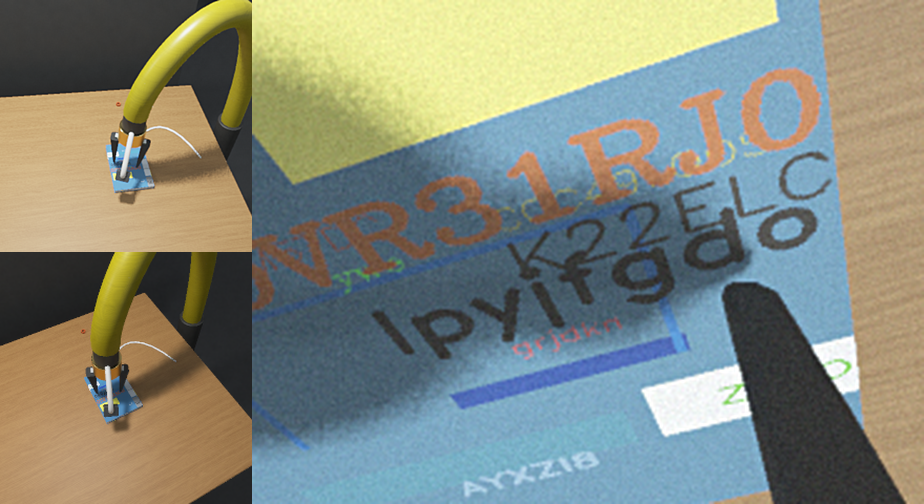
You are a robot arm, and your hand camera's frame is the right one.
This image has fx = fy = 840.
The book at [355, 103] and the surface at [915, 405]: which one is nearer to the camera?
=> the book at [355, 103]
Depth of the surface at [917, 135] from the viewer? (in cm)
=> approx. 12.4 cm
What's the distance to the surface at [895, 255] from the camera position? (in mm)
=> approx. 145 mm
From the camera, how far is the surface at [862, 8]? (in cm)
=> approx. 10.5 cm
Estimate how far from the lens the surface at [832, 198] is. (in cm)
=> approx. 11.3 cm
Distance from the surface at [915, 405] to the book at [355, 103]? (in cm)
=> approx. 14.4 cm
